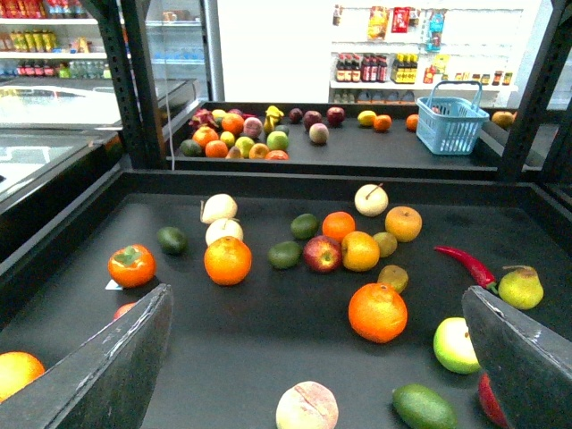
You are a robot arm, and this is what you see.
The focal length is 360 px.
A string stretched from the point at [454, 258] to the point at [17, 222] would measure 38.0 inches.
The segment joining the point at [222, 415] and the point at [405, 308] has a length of 13.0 inches.
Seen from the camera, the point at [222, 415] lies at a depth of 19.9 inches.
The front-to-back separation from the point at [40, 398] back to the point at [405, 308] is 21.1 inches.
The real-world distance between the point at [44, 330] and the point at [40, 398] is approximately 28.0 inches.
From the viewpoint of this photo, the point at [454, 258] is 31.9 inches away.
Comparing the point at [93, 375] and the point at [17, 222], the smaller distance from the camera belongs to the point at [93, 375].
